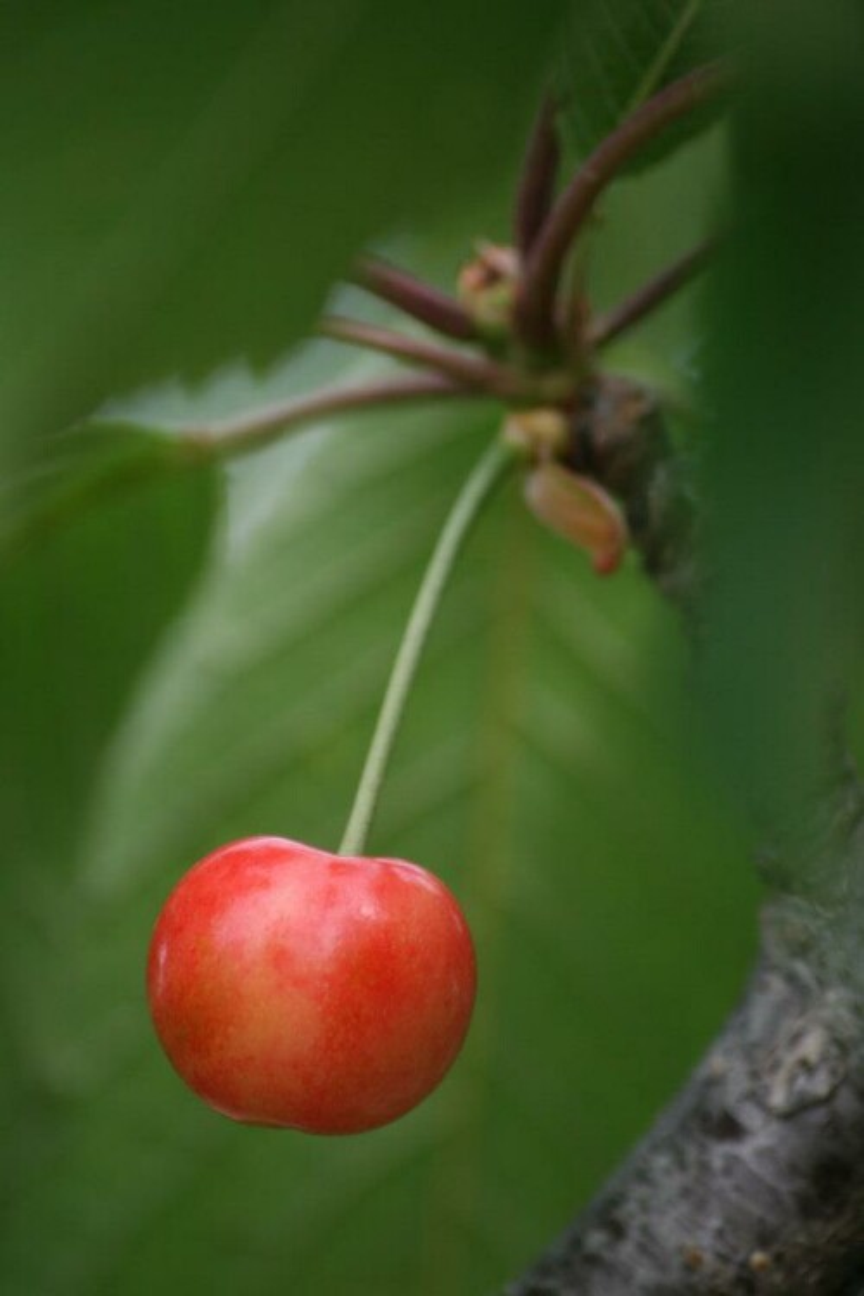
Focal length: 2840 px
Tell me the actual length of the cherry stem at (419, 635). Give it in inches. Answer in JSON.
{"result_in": 1.2}

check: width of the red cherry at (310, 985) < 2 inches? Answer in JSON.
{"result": true}

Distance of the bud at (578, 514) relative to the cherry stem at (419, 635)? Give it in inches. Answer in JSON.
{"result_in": 1.1}

